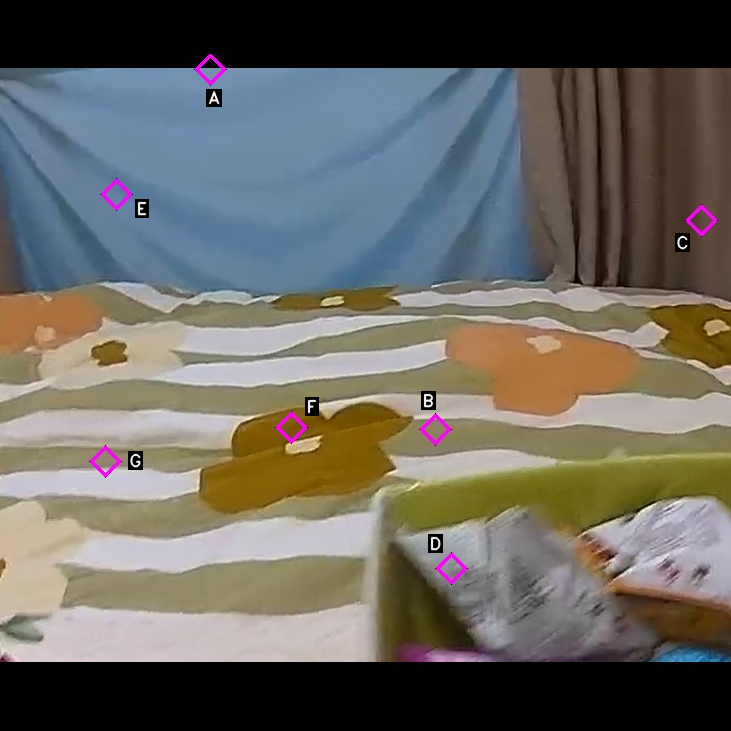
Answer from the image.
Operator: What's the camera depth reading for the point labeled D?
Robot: 34.2cm or so.
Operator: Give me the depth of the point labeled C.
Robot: Its depth is about 135.4cm.
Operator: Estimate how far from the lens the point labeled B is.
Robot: 92.1cm from the camera.
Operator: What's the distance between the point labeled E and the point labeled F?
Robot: Close to 92.6cm.
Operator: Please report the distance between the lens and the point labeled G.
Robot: Roughly 94.2cm from the viewpoint.
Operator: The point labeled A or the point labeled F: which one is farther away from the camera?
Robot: The point labeled A is farther.
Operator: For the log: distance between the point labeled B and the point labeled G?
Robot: The distance is about 47.9cm.
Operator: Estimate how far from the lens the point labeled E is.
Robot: The depth is 154.4cm.
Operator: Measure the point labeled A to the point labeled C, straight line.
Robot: ~110.1cm
